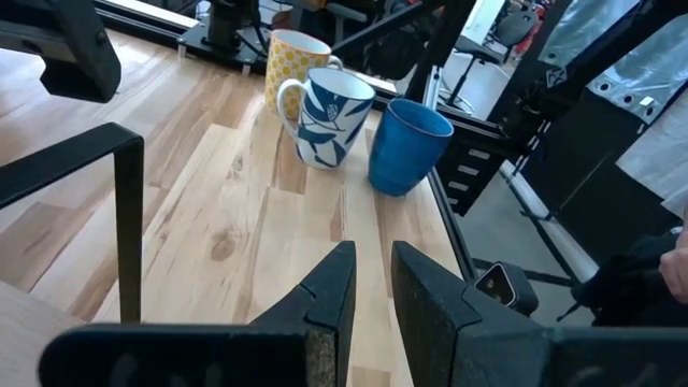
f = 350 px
With respect to the tan mug at 299,53, the fingertips show up on the right side of the frame.
The vertical direction in the picture that takes the blue mug at 414,132 to the tan mug at 299,53 is up.
In image coordinates, the gripper lies on the following side of the leaf-patterned white mug at 338,98: right.
The gripper is, relative to the handle at 292,82 in this image, on the right.
